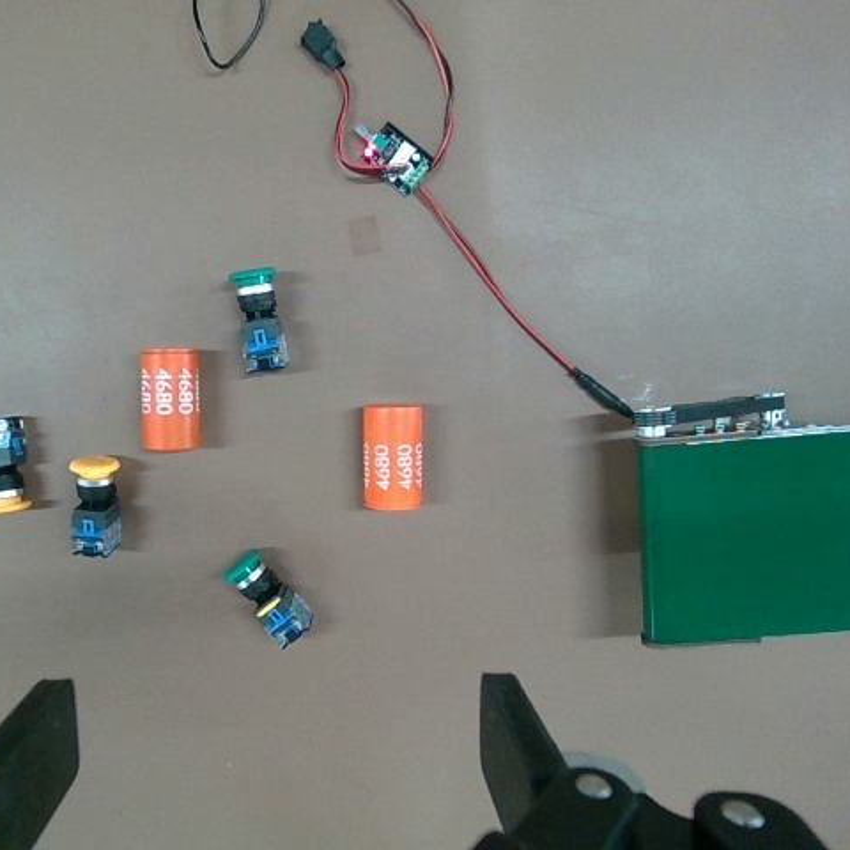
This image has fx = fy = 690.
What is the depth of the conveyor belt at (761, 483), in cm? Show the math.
Real size ≈ 17.6 cm
Edges: (759, 395), (767, 636)
Apparent size = √((767 − 759)² + (636 − 395)²) = 241 px
Depth = focal length × real size ÷ apparent size = 690 × 17.6 ÷ 241 = 50.4 cm
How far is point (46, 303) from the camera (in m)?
0.568
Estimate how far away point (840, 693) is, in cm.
57.2
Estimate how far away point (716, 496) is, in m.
0.489
